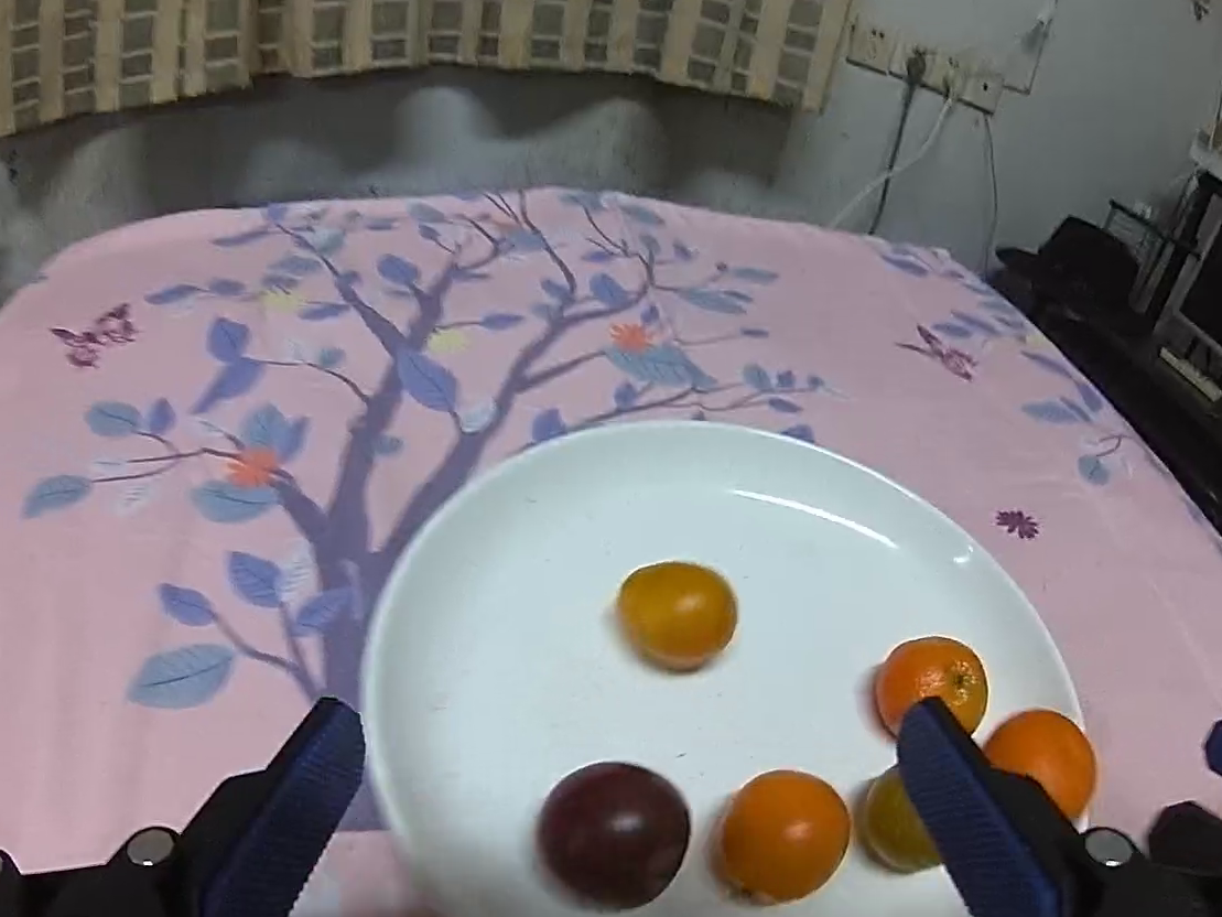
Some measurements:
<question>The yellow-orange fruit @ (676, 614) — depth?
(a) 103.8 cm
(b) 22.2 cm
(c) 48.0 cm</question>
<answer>(b)</answer>
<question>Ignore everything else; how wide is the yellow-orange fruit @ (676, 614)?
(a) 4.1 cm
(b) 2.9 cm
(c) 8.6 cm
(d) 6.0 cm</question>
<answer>(a)</answer>
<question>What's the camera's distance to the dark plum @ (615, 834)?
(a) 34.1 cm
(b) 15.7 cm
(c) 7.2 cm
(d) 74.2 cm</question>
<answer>(b)</answer>
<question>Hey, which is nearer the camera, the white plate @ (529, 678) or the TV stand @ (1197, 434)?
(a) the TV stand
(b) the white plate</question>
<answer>(b)</answer>
